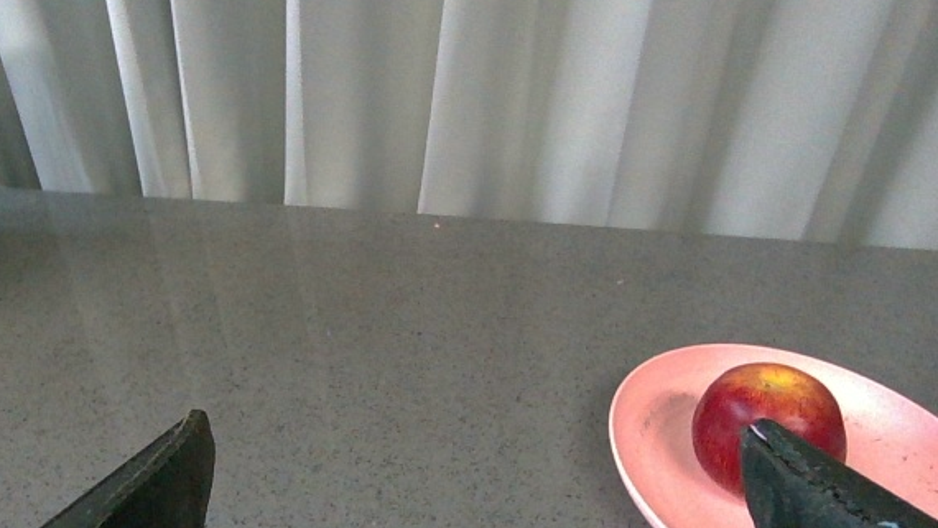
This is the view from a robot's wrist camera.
The gap between the jaw tips and the apple at (752, 390) is about 33.0cm.
